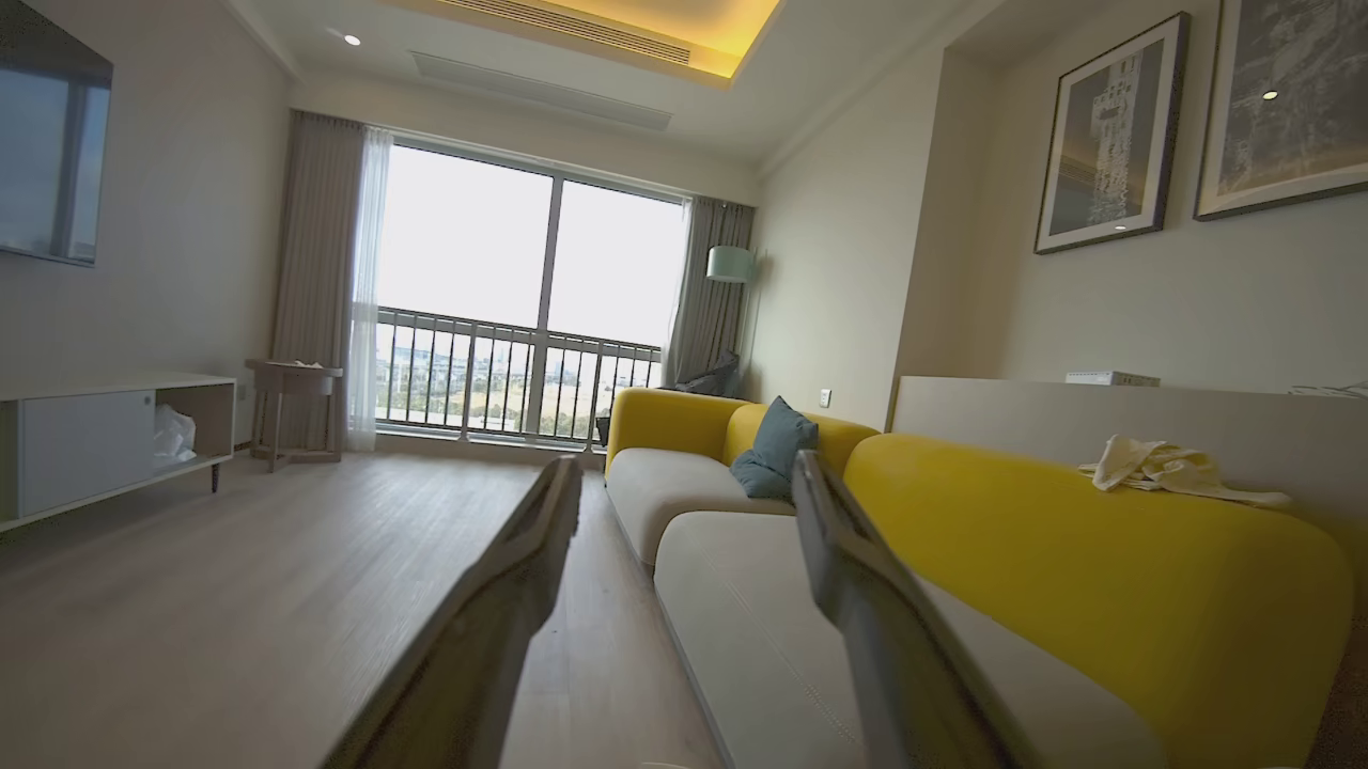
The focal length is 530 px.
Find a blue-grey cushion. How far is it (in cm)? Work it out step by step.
Pixel: (775, 465)
Endpoints: (751, 497), (804, 416)
Apparent span = sqrt((804 - 751)**2 + (497 - 416)**2) = 97 px
True span ~ 30.9 cm
Depth = focal length * true span / apparent span = 530 * 30.9 / 97 = 168.8 cm
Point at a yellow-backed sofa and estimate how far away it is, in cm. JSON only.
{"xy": [1069, 534], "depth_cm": 87.9}
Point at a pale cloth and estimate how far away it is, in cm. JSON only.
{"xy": [1165, 471], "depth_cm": 81.7}
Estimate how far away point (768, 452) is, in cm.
173.6
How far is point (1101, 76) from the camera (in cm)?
140.9
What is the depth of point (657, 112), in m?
2.800
